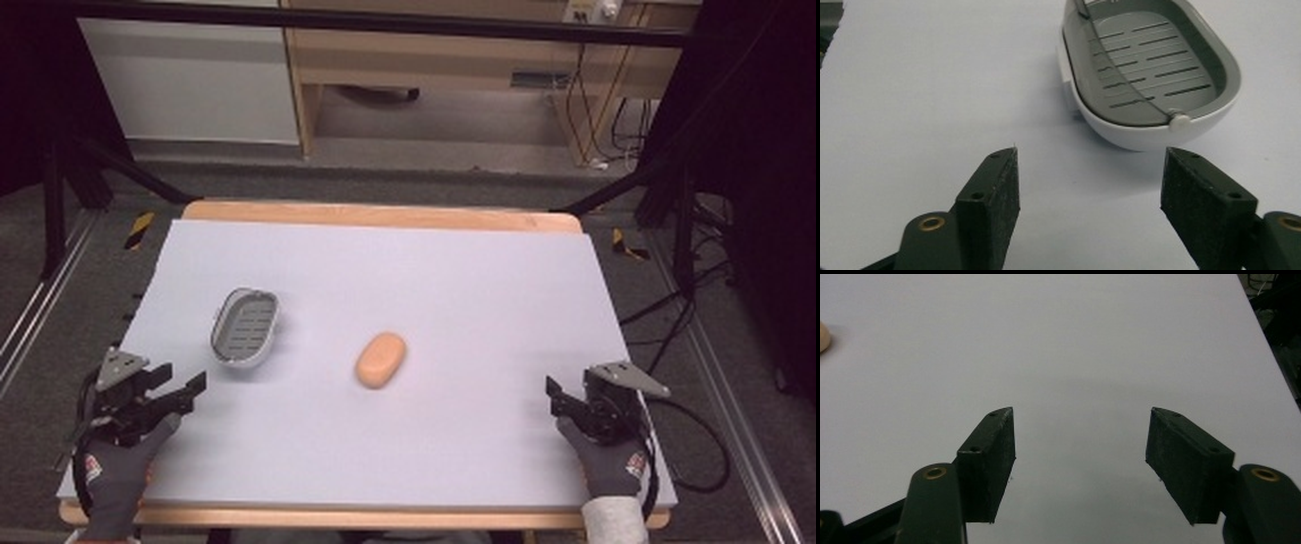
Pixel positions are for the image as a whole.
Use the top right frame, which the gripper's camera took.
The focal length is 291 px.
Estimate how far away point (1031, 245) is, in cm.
14.1
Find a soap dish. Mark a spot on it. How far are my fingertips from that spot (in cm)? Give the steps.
Where the fingertips would meet: pixel (1085, 171), depth ≈ 11.4 cm
Soap dish: pixel (1150, 72), depth ≈ 17.7 cm
Ahead = object depth − fingertip depth = 17.7 − 11.4 = 6.3 cm
Right of the fingertips ≈ 4.6 cm
Down from the fingertips ≈ -5.6 cm
Total distance = √(ahead² + right² + down²) = √(6.3² + 4.6² + (-5.6)²) = 9.6 cm
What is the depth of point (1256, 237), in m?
0.066
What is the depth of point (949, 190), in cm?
15.4
